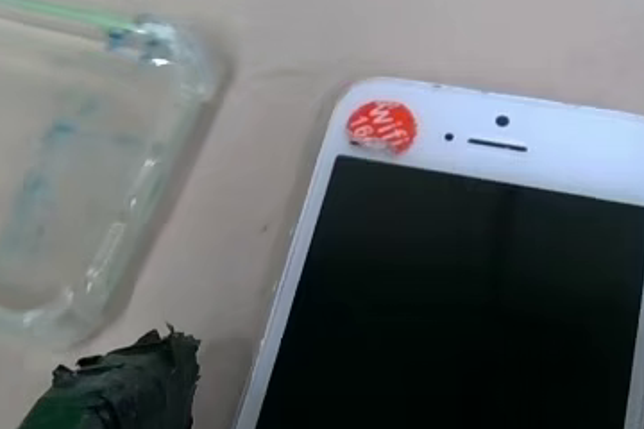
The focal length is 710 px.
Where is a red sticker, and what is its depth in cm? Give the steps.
Position in the image: (380, 126)
Edge pixels: (350, 117), (416, 132)
Apparent size = sqrt((416 - 350)^2 + (132 - 117)^2) = 68 px
Actual size: about 1.1 cm
Depth = focal length * actual size / apparent size = 710 * 1.1 / 68 = 11.5 cm
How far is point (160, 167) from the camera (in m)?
0.123
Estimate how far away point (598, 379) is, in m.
0.098
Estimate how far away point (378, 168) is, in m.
0.115
